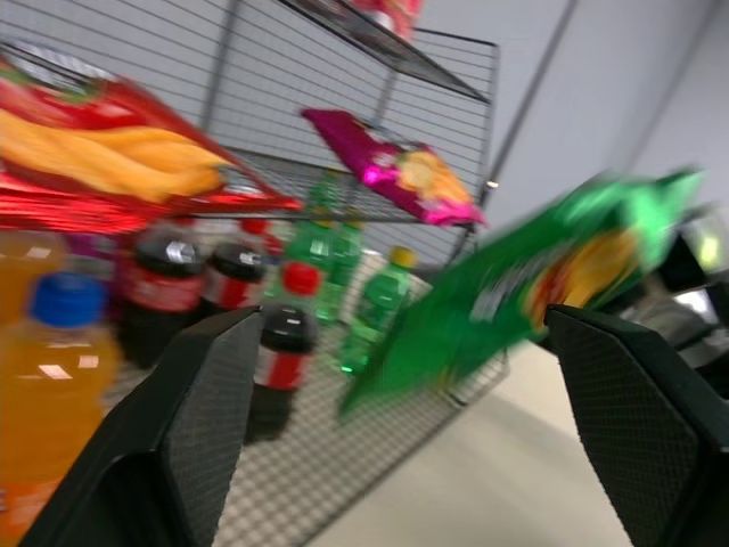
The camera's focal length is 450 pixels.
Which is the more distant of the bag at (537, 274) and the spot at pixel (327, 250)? the spot at pixel (327, 250)
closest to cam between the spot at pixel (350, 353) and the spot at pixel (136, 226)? the spot at pixel (136, 226)
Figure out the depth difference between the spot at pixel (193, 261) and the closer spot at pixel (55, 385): 17.0cm
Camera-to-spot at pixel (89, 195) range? 14.5cm
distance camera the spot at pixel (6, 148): 13.4cm
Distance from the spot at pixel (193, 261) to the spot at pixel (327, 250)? 17.2cm
